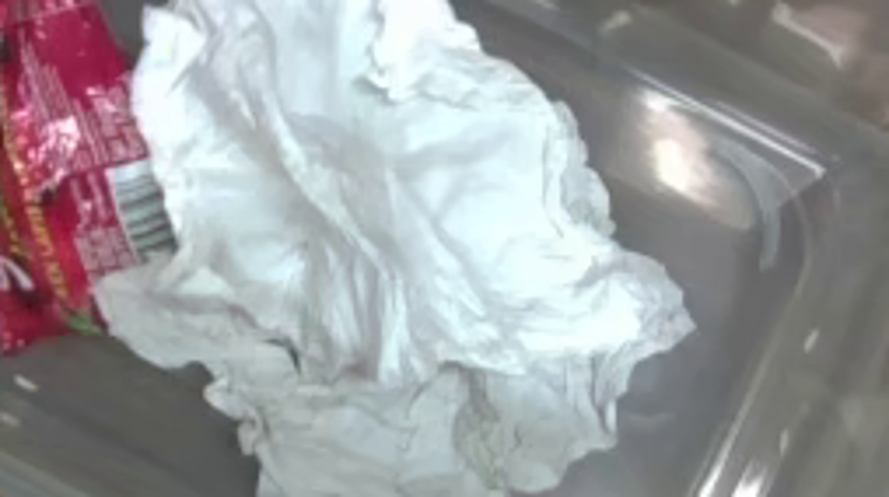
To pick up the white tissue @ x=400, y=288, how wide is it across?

About 11.5 cm.

